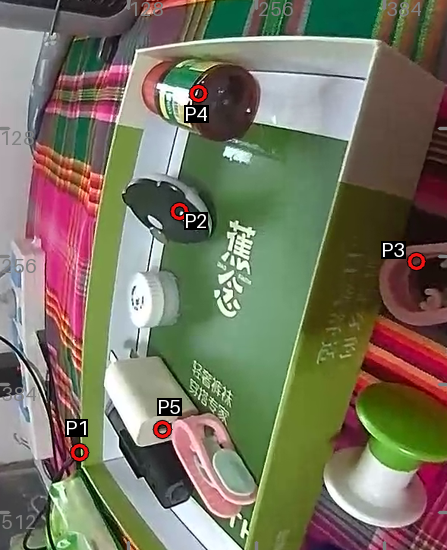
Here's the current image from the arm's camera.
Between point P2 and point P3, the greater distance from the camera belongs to point P2.
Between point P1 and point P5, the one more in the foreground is point P5.
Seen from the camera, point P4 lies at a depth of 16.8 centimetres.
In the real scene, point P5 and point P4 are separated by 14.8 centimetres, point to point.
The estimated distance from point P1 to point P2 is 29.2 centimetres.
